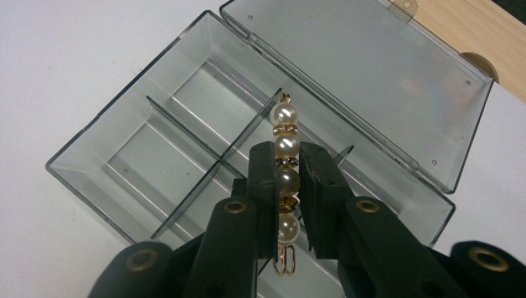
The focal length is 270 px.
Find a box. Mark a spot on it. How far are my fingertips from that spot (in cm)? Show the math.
Where the fingertips would meet: pixel (283, 164), depth: about 11.2 cm
Box: pixel (387, 92), depth: about 19.9 cm
Ahead = object depth - fingertip depth = 19.9 - 11.2 = 8.7 cm
Right of the fingertips: about 8.4 cm
Down from the fingertips: about -4.8 cm
Distance = sqrt(ahead^2 + right^2 + down^2) = sqrt(8.7^2 + 8.4^2 + (-4.8)^2) = 13.0 cm
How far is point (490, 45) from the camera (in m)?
0.244
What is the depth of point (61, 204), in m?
0.171
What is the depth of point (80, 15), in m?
0.200
